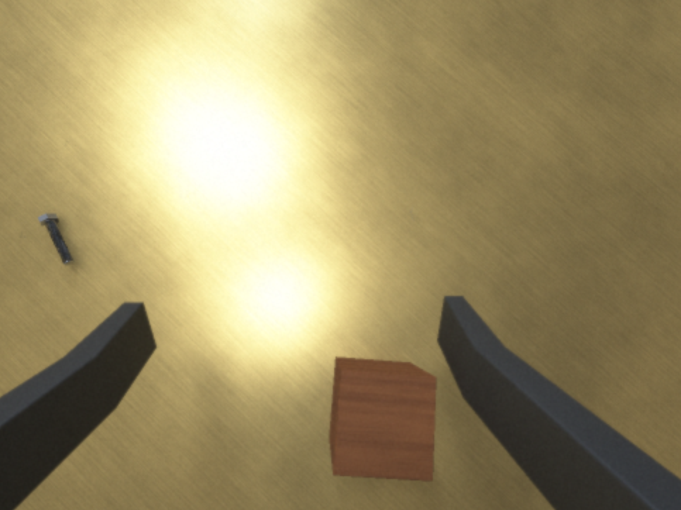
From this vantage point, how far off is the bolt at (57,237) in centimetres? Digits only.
14.1

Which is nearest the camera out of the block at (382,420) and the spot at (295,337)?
block at (382,420)

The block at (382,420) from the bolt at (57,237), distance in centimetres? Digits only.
15.0

